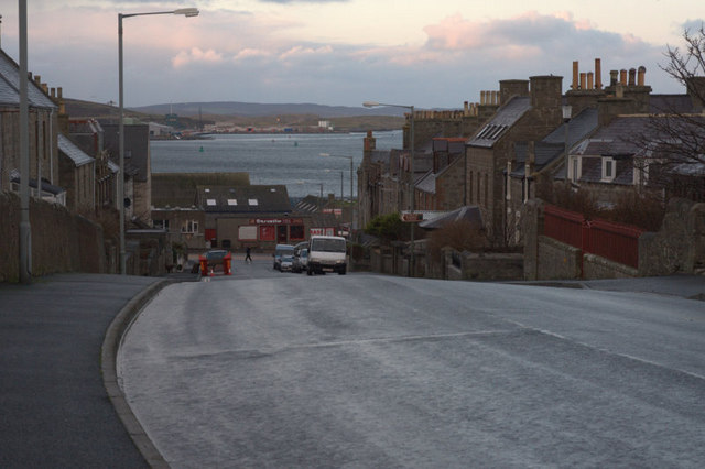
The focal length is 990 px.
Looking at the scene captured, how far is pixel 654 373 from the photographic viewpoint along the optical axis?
10.9 metres

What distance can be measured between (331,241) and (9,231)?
31.5 meters

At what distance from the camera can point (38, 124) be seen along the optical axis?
47031 millimetres

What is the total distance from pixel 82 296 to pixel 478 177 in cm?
4963

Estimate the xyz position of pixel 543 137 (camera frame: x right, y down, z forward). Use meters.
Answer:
(11.81, -6.02, 61.16)

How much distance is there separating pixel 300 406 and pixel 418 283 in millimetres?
13896

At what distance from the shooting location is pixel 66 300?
17297mm

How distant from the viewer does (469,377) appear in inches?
432

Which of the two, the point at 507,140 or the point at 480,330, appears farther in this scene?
the point at 507,140

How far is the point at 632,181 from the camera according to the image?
40.5 meters

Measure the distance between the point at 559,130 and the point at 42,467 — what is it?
5458 centimetres

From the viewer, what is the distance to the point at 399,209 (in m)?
76.8

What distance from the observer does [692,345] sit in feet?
42.8

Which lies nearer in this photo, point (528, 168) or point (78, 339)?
point (78, 339)

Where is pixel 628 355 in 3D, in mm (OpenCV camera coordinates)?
(3366, 1472, 12078)

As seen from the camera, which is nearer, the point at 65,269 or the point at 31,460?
the point at 31,460

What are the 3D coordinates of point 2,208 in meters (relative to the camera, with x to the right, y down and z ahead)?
(-6.98, -0.52, 19.77)

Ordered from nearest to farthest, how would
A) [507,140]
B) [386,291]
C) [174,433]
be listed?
[174,433]
[386,291]
[507,140]

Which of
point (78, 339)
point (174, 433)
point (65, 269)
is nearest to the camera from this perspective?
point (174, 433)

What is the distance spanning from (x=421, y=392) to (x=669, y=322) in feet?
23.4

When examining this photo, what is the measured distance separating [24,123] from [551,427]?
44.4 feet

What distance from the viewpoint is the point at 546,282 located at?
28.8 m

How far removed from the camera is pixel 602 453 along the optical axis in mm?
8055
